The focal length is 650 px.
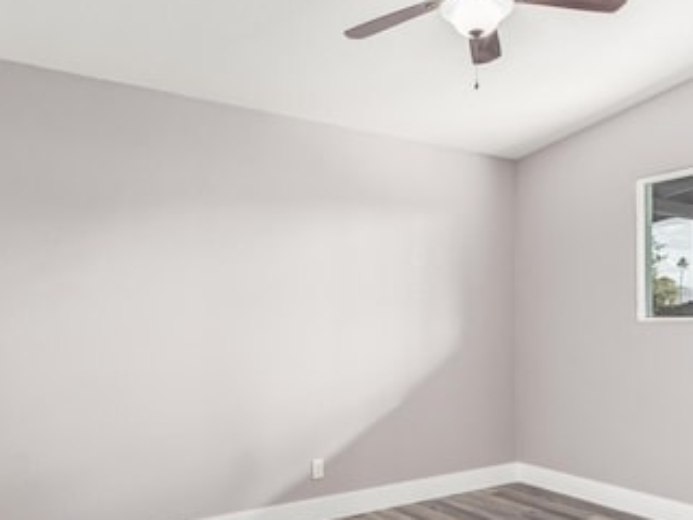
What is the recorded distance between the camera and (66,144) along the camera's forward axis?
3.55 metres

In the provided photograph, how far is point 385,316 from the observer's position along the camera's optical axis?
4.53 meters

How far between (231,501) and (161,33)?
8.42 ft

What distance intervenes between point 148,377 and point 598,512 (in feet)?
9.86

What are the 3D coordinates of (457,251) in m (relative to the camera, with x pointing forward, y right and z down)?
(4.94, 0.86, -0.06)

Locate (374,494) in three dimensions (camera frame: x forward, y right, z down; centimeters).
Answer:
(433, 20, 161)

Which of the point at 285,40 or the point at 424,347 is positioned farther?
the point at 424,347

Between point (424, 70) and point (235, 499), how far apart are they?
8.93ft

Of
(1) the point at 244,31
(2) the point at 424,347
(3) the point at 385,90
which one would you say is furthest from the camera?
(2) the point at 424,347

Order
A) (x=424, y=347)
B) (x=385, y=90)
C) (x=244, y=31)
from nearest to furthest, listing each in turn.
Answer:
(x=244, y=31), (x=385, y=90), (x=424, y=347)

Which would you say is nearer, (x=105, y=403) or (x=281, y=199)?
(x=105, y=403)

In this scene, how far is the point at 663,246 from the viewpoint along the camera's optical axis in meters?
4.19

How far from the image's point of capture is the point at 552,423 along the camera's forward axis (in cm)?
476

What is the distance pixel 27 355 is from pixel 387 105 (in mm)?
2494

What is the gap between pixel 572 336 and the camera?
4651 mm

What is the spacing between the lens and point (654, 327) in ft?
13.5

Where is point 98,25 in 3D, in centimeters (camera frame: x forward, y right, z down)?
(316, -112, -106)

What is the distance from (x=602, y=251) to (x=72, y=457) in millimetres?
3568

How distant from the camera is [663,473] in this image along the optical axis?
12.9 ft

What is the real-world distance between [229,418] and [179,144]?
5.30ft

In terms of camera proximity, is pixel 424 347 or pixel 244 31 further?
pixel 424 347

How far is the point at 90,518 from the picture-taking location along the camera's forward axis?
3.42m

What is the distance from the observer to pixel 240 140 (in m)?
4.07
